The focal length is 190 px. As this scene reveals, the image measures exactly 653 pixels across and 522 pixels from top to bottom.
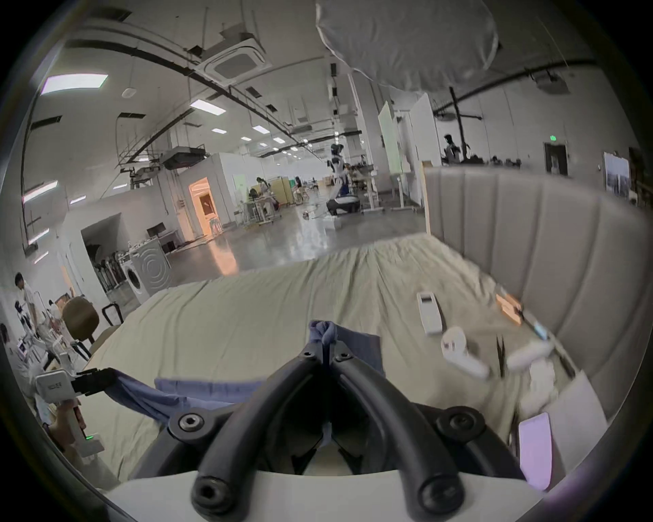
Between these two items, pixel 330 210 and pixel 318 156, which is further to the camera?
pixel 318 156

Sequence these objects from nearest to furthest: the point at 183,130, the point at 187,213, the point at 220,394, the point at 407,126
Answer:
1. the point at 220,394
2. the point at 407,126
3. the point at 183,130
4. the point at 187,213

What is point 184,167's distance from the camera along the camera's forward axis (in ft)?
18.064

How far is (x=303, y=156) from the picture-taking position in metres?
6.441

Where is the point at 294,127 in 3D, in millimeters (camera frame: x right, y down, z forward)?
(-1310, -5327, 6465)

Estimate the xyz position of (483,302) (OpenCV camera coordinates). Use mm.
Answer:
(435, 114, 413)

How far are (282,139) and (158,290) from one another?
6.870m

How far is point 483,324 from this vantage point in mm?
356

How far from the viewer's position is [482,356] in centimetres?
28.6

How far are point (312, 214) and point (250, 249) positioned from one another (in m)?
2.012

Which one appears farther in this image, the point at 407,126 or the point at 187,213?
the point at 187,213

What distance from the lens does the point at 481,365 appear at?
254mm

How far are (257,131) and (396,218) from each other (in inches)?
260.03

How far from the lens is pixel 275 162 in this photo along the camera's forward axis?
6.643 metres

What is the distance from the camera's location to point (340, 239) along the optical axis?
8.760ft

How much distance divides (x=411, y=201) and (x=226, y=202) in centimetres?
610.4

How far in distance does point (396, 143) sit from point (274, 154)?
5.249 metres

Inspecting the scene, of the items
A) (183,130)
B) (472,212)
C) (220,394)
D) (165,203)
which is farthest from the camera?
(165,203)

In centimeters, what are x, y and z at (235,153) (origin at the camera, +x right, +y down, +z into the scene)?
(-366.7, -434.8, 645.2)

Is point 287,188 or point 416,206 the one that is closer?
point 416,206

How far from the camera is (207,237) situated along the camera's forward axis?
20.026 feet

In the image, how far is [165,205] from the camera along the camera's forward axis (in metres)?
5.565

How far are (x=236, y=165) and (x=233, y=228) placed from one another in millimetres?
2600
